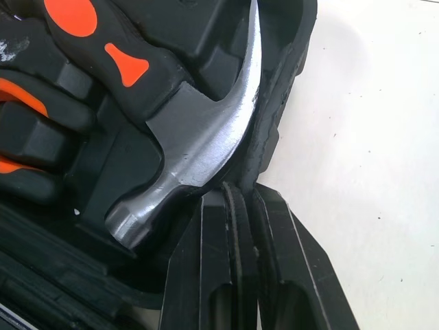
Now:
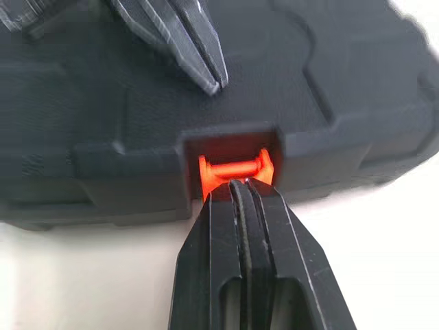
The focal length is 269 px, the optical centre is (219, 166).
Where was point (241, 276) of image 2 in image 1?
on the gripper
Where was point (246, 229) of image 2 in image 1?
on the gripper
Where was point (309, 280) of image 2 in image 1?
on the gripper
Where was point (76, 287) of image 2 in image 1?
out of view
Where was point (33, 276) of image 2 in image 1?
out of view
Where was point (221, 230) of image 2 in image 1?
on the gripper
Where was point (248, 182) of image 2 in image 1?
on the gripper
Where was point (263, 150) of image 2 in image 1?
out of view
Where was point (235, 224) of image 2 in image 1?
on the gripper
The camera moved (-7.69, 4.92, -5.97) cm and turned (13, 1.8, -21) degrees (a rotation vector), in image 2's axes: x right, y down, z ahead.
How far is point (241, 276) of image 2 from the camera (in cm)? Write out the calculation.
In image 1: it moves with the camera, so can't triangulate
Depth ≈ 5.4 cm
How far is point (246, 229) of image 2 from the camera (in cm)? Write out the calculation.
In image 1: it moves with the camera, so can't triangulate
Depth ≈ 6.3 cm
